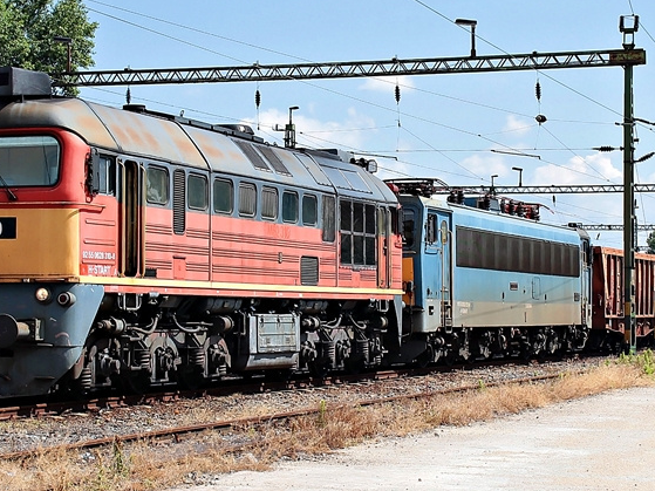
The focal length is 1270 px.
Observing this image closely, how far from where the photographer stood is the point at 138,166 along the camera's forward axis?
17194 mm

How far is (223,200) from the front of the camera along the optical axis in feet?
62.7

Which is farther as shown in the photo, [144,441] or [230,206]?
[230,206]

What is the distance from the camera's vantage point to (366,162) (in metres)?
25.3

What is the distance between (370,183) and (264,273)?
194 inches

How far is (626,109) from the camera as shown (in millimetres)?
30472

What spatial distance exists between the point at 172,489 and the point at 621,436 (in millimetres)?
6479

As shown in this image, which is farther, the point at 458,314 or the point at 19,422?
the point at 458,314

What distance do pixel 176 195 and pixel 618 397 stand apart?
337 inches

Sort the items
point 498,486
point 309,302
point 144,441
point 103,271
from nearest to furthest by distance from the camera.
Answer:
point 498,486, point 144,441, point 103,271, point 309,302

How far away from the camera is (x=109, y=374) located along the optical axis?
17238mm

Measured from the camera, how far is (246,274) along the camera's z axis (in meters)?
19.7

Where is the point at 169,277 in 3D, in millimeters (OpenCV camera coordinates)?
(-2198, 441, 17829)

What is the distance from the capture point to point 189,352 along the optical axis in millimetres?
18879

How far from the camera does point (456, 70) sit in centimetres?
3177

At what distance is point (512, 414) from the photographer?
59.9 feet

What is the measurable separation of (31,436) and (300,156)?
359 inches

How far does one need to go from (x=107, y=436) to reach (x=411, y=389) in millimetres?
8763

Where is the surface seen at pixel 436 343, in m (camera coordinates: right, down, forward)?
(2.39, 2.16, 27.90)

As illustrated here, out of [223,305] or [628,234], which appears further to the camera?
[628,234]

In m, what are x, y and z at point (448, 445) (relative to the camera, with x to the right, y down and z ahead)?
(1.36, 2.25, 14.29)

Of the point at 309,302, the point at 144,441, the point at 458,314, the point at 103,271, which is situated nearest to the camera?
the point at 144,441

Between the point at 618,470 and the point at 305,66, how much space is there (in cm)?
2192
